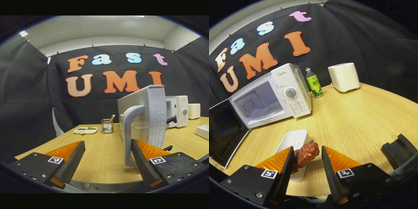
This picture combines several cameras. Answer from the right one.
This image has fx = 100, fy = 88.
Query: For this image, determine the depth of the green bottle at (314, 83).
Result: I'd estimate 0.514 m.
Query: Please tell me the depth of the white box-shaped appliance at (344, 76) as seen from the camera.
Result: It's roughly 0.418 m from the lens.
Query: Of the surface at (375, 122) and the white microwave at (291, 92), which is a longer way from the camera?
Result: The white microwave at (291, 92) lies farther out.
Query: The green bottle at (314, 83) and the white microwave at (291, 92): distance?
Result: Approximately 0.222 m.
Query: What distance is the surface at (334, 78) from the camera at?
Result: The surface at (334, 78) sits about 0.497 m away.
